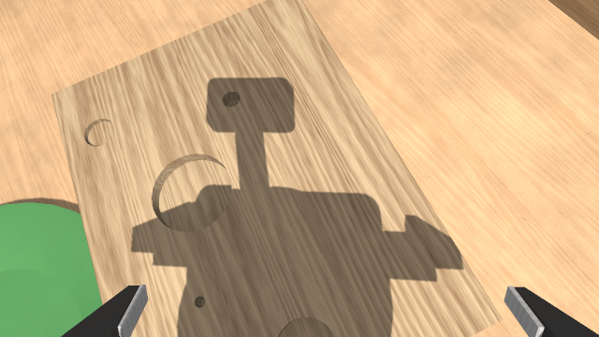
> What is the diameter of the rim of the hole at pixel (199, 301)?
0.5 centimetres
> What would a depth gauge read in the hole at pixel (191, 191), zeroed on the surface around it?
0.9 centimetres
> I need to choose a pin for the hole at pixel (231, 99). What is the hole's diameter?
1.0 centimetres
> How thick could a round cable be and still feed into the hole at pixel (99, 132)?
1.7 centimetres
